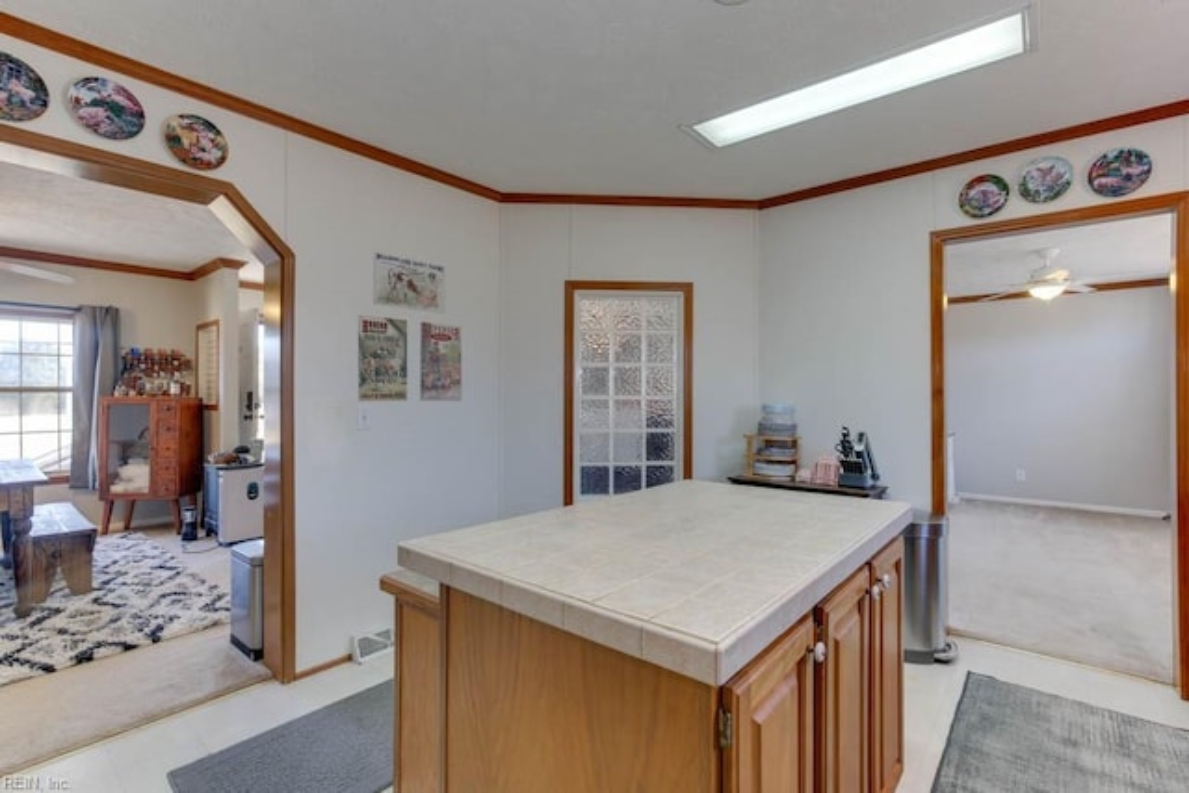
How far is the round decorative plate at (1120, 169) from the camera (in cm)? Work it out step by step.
Edges: (1087, 171), (1152, 171)
Real span: about 29.6 cm
Span in the image = 1152 - 1087 = 65 px
Focal length: about 570 px
Depth = focal length * real span / span in the image = 570 * 29.6 / 65 = 259.6 cm
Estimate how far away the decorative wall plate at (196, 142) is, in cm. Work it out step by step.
Edges: (164, 142), (227, 142)
Real span: about 25.7 cm
Span in the image = 227 - 164 = 63 px
Depth = focal length * real span / span in the image = 570 * 25.7 / 63 = 232.5 cm
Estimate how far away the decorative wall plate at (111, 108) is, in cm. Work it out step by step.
Edges: (69, 109), (144, 109)
Real span: about 27.3 cm
Span in the image = 144 - 69 = 75 px
Depth = focal length * real span / span in the image = 570 * 27.3 / 75 = 207.5 cm
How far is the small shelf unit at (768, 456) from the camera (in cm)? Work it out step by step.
Edges: (745, 456), (799, 456)
Real span: about 33.4 cm
Span in the image = 799 - 745 = 54 px
Depth = focal length * real span / span in the image = 570 * 33.4 / 54 = 352.6 cm
